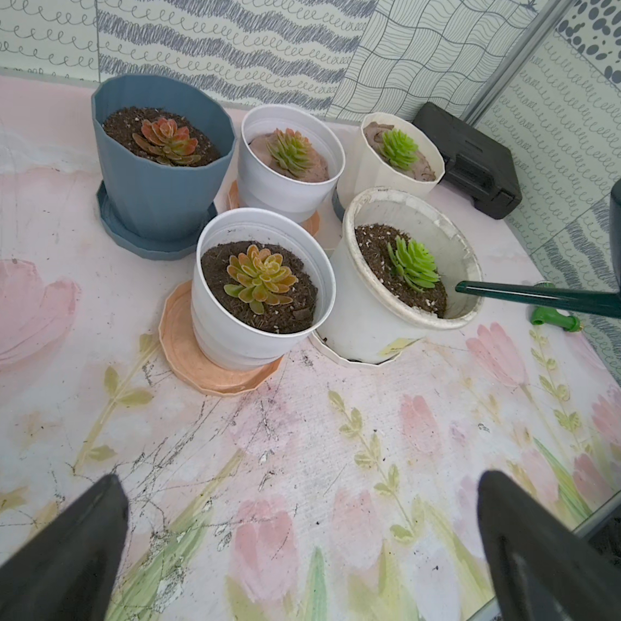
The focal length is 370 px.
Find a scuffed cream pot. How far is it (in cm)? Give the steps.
Pixel: (357, 312)
Edge pixels: (333, 269), (482, 299)
Size in the image = sqrt((482 - 333)^2 + (299 - 269)^2) = 152 px
True size ≈ 15.8 cm
Distance from the camera = focal length * true size / size in the image = 370 * 15.8 / 152 = 38.5 cm
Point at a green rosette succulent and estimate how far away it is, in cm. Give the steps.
Pixel: (411, 262)
Edge pixels: (395, 239), (433, 287)
Size in the image = sqrt((433 - 395)^2 + (287 - 239)^2) = 61 px
True size ≈ 6.5 cm
Distance from the camera = focal length * true size / size in the image = 370 * 6.5 / 61 = 39.4 cm
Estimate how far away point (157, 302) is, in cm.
39.7
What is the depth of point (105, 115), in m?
0.374
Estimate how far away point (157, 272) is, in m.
0.415
